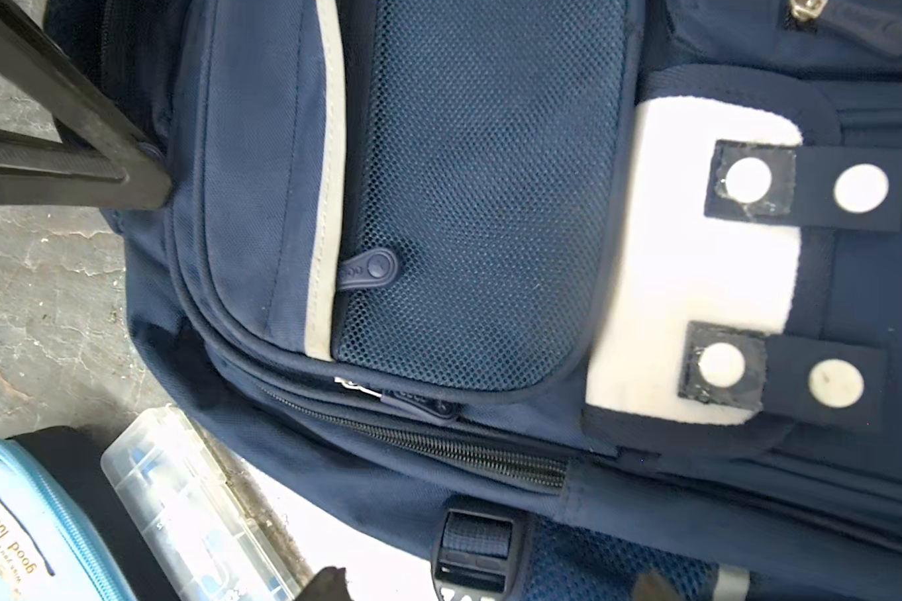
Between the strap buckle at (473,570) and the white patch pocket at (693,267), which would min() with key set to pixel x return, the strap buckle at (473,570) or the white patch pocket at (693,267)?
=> the strap buckle
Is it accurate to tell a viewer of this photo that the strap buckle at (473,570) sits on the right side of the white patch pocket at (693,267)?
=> no
